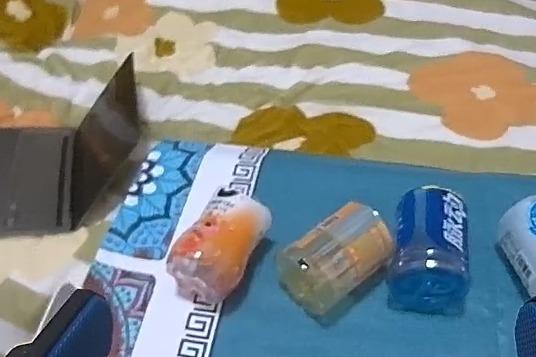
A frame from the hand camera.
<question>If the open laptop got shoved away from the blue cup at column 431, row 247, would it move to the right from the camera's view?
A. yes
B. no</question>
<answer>B</answer>
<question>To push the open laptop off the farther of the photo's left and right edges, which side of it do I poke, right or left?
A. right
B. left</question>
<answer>B</answer>
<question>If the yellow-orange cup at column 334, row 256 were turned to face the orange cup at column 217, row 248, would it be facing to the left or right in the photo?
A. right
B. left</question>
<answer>B</answer>
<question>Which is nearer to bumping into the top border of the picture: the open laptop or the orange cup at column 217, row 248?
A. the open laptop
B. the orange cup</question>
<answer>A</answer>
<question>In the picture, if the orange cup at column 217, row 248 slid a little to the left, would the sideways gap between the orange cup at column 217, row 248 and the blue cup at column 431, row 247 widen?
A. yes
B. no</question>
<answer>A</answer>
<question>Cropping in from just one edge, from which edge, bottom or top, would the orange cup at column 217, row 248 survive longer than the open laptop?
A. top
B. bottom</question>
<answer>A</answer>
